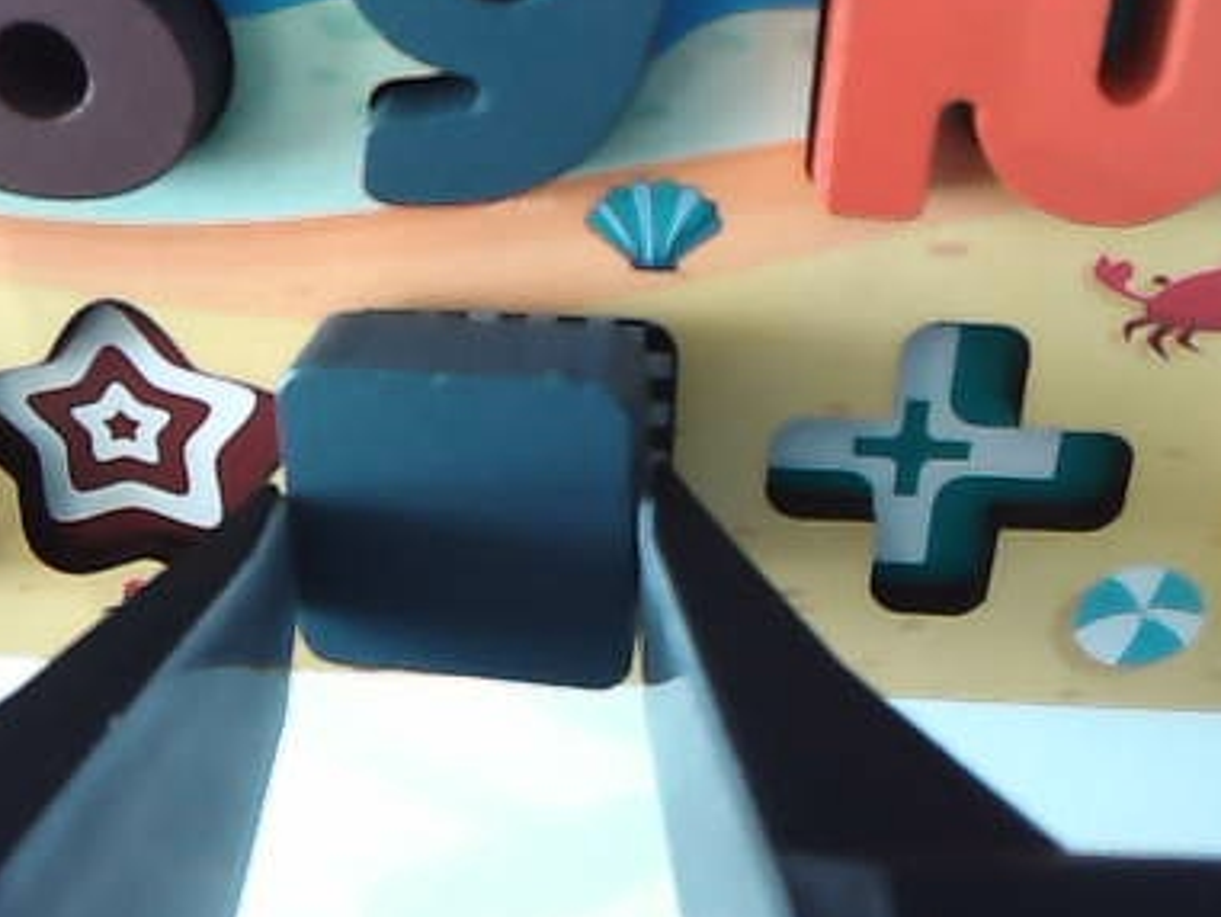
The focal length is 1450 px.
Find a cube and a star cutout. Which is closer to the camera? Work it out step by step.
Cube: pixel (472, 501), depth: about 12.0 cm
Star cutout: pixel (120, 428), depth: about 15.4 cm
Comparison: 12.0 < 15.4
Answer: cube
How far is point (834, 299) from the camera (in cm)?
13.8
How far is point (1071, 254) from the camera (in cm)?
13.4
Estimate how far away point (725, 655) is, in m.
0.086
